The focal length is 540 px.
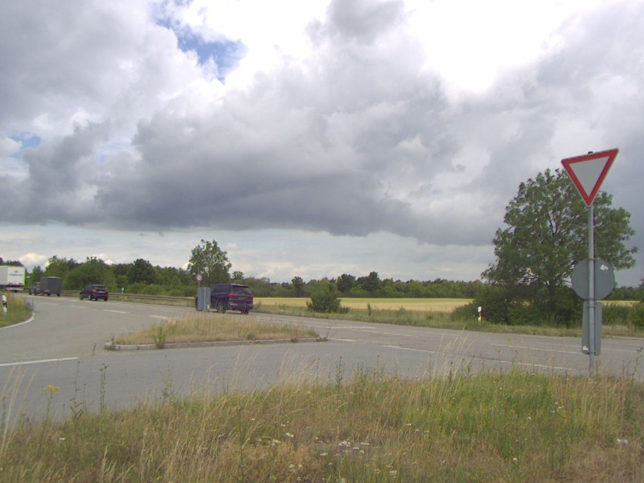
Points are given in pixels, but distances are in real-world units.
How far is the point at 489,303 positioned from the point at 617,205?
8.40 m

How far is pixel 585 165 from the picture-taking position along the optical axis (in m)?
8.20

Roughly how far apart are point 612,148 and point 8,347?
466 inches

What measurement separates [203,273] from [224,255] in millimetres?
3135

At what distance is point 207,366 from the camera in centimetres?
925

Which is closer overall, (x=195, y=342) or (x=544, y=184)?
(x=195, y=342)

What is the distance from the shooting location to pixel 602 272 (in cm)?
3009

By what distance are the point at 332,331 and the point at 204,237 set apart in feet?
135

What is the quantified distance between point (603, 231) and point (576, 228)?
3836 mm

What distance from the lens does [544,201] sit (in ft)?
101

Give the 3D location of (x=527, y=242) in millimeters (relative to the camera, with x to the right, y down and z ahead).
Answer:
(11041, 116, 30371)

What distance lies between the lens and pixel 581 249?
3258 centimetres

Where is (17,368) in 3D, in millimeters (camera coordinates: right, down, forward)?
(-5045, 2018, 8501)

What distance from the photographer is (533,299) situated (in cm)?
3191

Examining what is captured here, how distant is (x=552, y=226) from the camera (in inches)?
1271

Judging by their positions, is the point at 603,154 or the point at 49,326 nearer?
the point at 603,154

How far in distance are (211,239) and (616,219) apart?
3719cm

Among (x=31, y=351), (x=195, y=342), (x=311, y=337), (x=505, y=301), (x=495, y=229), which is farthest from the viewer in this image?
(x=495, y=229)

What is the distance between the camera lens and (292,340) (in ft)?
43.9

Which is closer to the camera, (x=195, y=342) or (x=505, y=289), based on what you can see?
(x=195, y=342)

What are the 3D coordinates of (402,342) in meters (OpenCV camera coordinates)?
(2.08, 2.53, 14.18)

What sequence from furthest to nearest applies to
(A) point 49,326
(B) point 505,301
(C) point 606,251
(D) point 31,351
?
(B) point 505,301 > (C) point 606,251 > (A) point 49,326 > (D) point 31,351

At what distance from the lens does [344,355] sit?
1108cm
